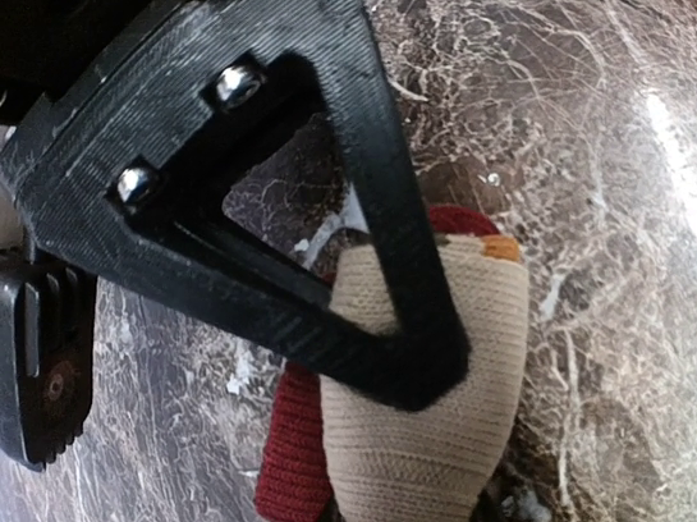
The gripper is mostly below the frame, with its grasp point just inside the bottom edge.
For the TCP to aim directly at the tan sock seen at 411,475, the required in-plane correction is 0.0 centimeters to the right and 2.2 centimeters up.
